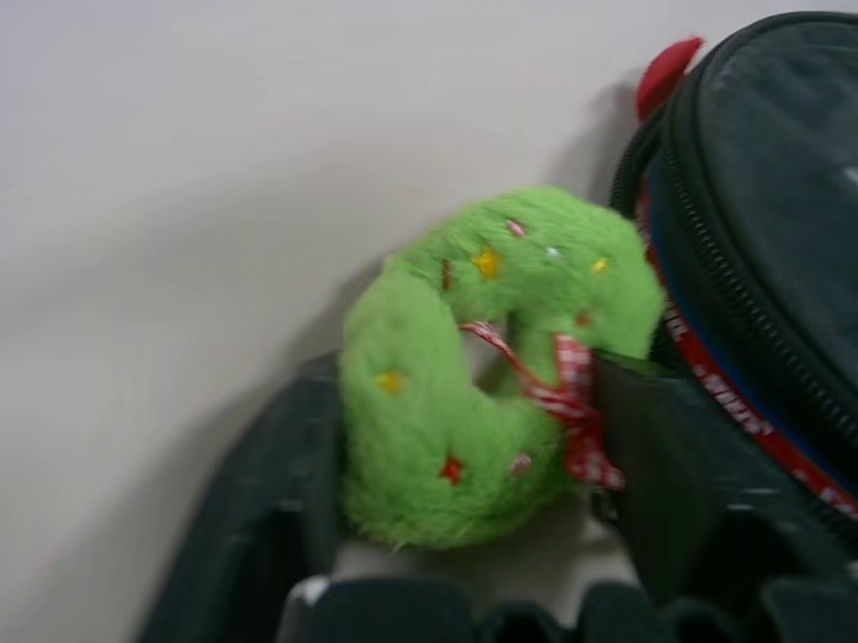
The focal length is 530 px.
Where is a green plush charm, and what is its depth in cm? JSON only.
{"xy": [453, 462], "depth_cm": 8.3}
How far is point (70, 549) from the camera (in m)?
0.085
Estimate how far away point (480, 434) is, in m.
0.085
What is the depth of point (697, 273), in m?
0.104
